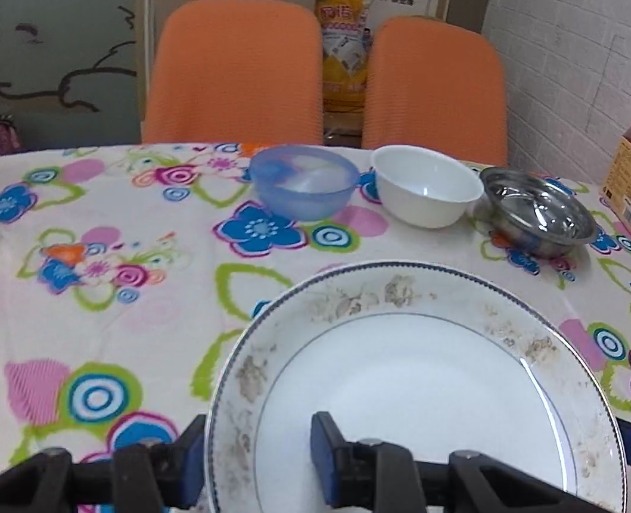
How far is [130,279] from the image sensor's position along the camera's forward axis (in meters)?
0.314

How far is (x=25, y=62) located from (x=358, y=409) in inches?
62.43

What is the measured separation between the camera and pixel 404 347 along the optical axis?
17.5cm

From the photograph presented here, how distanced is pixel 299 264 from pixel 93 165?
0.281 meters

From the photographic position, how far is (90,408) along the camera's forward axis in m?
0.224

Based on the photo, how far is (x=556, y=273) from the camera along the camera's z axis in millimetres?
404

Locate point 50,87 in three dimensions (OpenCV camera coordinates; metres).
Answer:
(-0.879, -0.612, 1.244)

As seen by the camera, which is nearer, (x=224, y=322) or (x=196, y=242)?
(x=224, y=322)

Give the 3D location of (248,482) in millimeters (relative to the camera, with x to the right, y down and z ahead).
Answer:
(-20, 71, 126)

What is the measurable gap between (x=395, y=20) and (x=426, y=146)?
30.3 centimetres

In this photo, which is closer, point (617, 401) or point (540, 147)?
point (617, 401)

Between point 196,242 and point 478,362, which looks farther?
point 196,242

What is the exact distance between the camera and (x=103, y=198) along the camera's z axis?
15.82 inches

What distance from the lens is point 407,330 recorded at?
0.179 m

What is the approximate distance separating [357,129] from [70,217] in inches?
36.54

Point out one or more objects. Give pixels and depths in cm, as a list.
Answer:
- floral tablecloth (99, 289): 30.2 cm

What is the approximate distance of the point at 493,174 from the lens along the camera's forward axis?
463 millimetres

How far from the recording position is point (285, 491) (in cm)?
12.9
